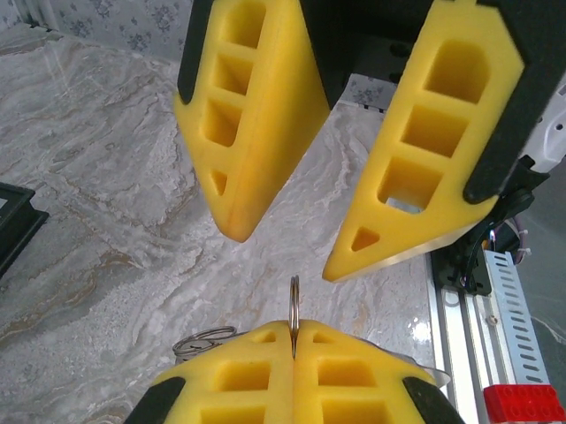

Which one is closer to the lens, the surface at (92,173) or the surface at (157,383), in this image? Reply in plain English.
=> The surface at (157,383) is closer.
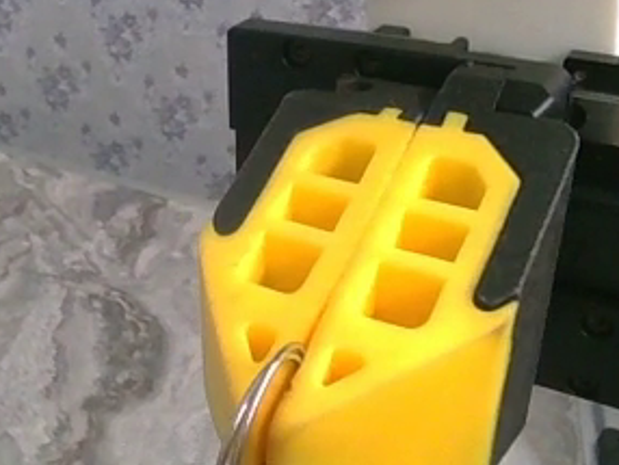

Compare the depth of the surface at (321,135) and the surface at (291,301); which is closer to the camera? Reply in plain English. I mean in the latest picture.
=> the surface at (291,301)
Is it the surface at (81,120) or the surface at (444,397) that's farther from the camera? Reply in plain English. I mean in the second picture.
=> The surface at (81,120) sits farther back.
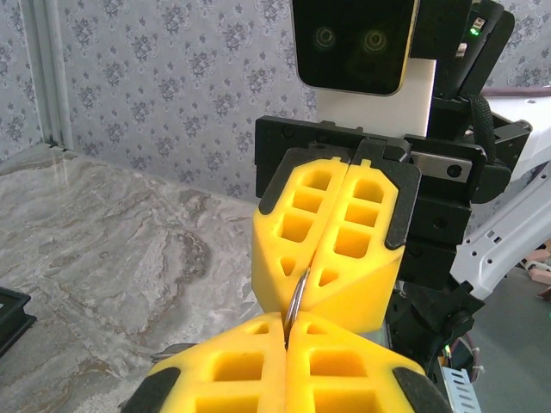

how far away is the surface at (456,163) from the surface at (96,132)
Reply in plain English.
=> About 80cm.
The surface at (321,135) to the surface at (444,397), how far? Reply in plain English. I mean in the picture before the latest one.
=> About 5cm.
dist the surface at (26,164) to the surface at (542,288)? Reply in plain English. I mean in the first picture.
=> Around 67cm, point to point.
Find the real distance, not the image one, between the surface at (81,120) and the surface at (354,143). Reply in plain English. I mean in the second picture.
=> roughly 69cm
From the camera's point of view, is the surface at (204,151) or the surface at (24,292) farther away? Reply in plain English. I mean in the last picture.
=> I'd go with the surface at (204,151).
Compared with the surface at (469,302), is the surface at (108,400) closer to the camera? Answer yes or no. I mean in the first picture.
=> yes
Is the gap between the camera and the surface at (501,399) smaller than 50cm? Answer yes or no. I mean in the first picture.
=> yes
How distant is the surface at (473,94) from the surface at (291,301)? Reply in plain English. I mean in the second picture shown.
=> I'd say 5cm.
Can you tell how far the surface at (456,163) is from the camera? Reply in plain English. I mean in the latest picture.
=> I'd say 14cm.
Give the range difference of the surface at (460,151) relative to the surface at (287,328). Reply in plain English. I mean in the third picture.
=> It's 6cm deeper.
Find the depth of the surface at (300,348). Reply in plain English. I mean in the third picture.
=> It's about 7cm away.
